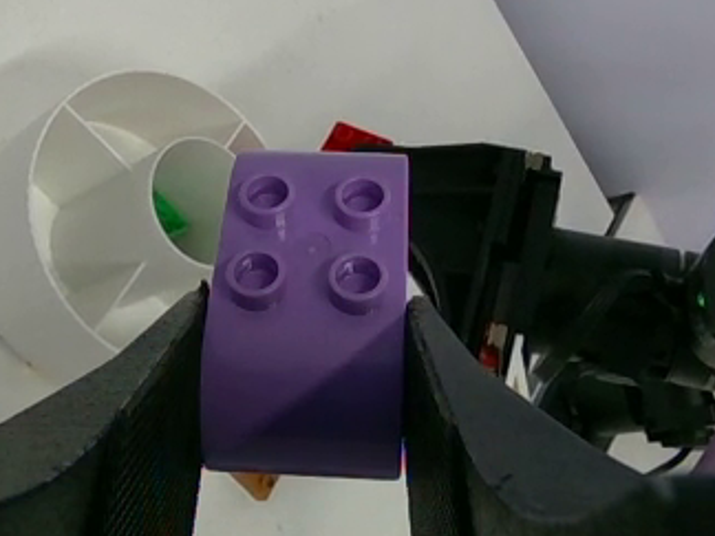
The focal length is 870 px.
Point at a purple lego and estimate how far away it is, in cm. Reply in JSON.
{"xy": [305, 320], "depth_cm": 13.4}
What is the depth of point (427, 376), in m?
0.107
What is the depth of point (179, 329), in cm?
12.3
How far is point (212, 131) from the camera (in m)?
0.464
